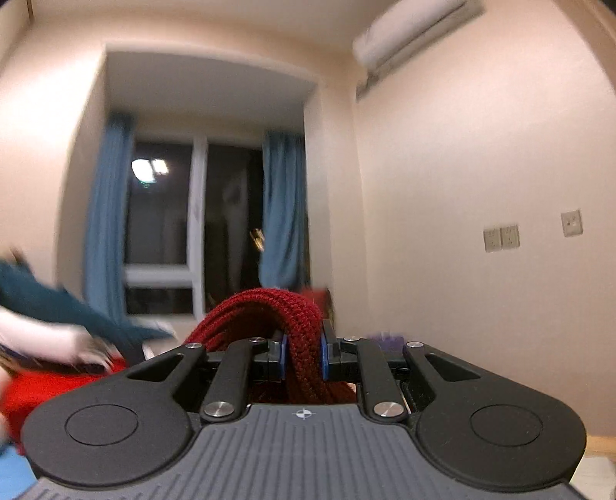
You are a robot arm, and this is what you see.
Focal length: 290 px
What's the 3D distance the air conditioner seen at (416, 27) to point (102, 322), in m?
about 2.00 m
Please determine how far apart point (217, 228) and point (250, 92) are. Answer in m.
about 1.12 m
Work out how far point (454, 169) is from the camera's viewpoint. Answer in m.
about 1.15 m
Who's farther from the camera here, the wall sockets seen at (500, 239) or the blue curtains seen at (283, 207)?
the blue curtains
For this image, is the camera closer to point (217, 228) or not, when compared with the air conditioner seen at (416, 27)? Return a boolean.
false
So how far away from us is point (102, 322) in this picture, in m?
about 0.79 m
